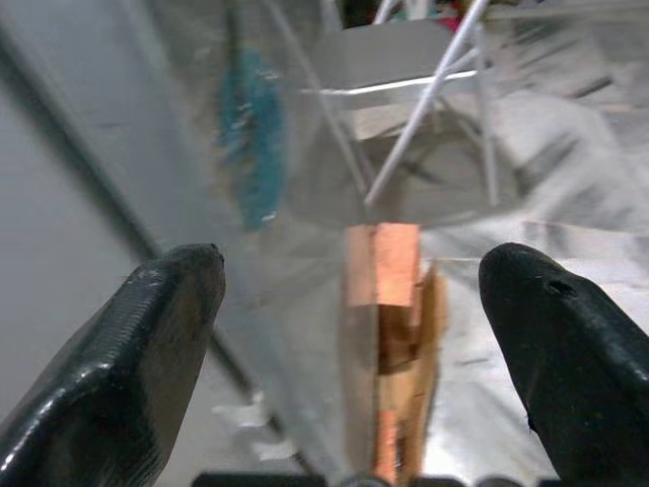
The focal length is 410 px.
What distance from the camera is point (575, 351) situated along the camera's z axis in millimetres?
66

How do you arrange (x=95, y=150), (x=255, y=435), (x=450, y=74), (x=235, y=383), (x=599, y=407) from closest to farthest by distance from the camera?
(x=599, y=407) < (x=95, y=150) < (x=235, y=383) < (x=255, y=435) < (x=450, y=74)

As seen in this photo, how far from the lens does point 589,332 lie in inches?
2.50

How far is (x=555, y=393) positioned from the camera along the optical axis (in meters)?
0.07

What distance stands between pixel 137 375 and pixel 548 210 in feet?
3.98

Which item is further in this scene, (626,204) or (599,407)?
(626,204)

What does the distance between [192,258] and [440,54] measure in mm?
965

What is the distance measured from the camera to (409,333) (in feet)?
2.62

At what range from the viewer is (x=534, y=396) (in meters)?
0.08

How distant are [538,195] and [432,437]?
0.73 metres

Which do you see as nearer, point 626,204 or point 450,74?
point 450,74

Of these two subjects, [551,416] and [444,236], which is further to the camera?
[444,236]

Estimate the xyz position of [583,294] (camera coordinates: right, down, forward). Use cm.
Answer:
(4.4, 0.9, 7.0)

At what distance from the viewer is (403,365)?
2.825 ft

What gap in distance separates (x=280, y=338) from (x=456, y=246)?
35.21 inches

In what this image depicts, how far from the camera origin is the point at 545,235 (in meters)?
1.03

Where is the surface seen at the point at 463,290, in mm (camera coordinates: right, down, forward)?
(320, 115, 964)

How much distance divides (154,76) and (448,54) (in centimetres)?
80.7

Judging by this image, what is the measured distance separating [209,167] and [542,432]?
13.1 centimetres

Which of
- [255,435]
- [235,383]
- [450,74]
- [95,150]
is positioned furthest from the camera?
[450,74]

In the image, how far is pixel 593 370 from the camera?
2.43 inches

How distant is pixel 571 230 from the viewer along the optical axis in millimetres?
1037

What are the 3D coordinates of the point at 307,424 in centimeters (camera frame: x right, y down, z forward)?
(-1.4, 13.9, 31.2)
